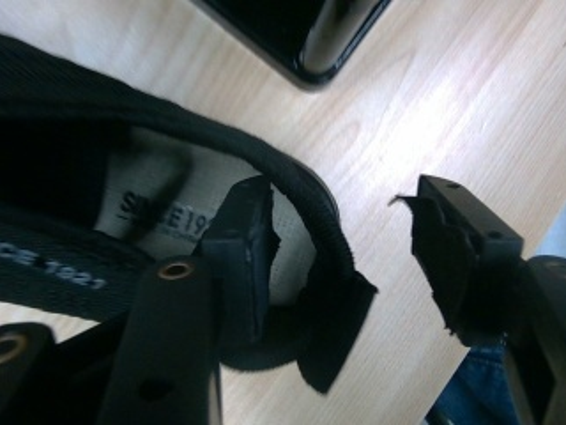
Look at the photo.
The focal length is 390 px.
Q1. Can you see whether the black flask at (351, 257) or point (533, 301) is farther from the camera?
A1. I'd need a view that shows the black flask, and this one doesn't.

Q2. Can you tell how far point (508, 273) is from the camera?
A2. 7.5 centimetres

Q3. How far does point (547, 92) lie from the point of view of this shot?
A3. 20.3 centimetres

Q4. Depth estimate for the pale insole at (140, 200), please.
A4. 18.2 centimetres

